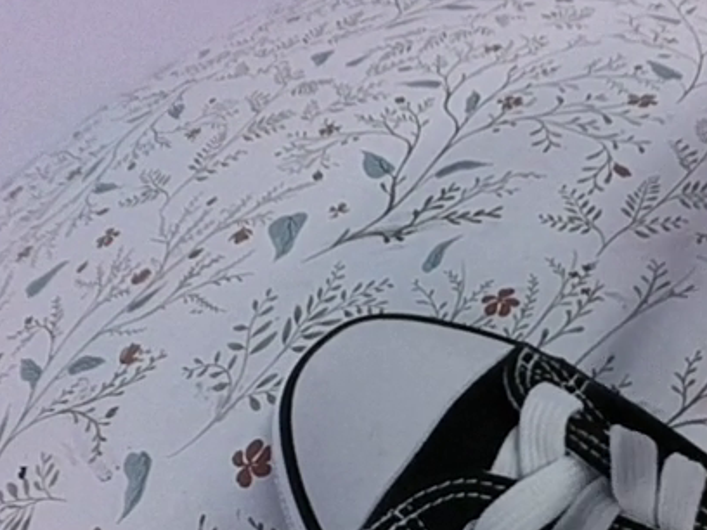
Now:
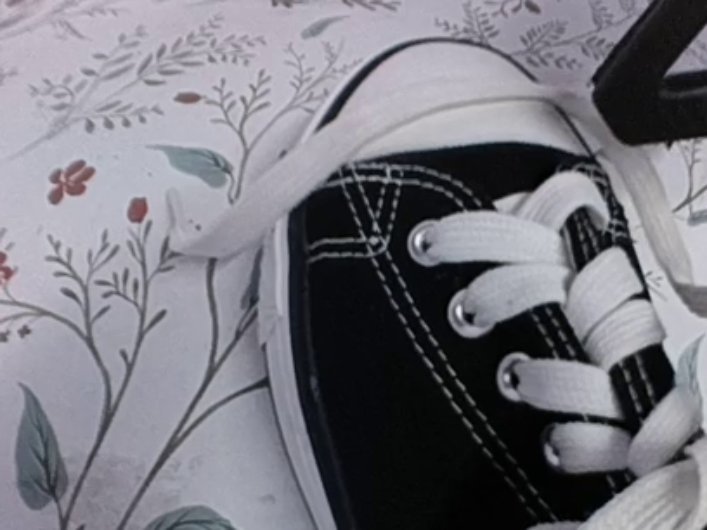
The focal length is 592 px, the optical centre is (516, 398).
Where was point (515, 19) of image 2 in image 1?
[611, 191]
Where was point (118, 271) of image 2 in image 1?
out of view
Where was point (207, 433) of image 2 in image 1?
out of view
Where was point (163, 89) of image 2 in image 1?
hidden
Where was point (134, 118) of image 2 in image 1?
hidden
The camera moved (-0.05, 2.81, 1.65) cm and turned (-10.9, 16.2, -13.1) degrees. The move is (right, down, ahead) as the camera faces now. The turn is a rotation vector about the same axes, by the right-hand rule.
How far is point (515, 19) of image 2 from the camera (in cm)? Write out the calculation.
Same point in image 1: (611, 191)
Lens distortion: too large to triangulate
Estimated depth ≈ 21.9 cm
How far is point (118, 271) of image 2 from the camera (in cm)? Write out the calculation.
Same point in image 1: out of view, so can't triangulate
Estimated depth ≈ 12.9 cm
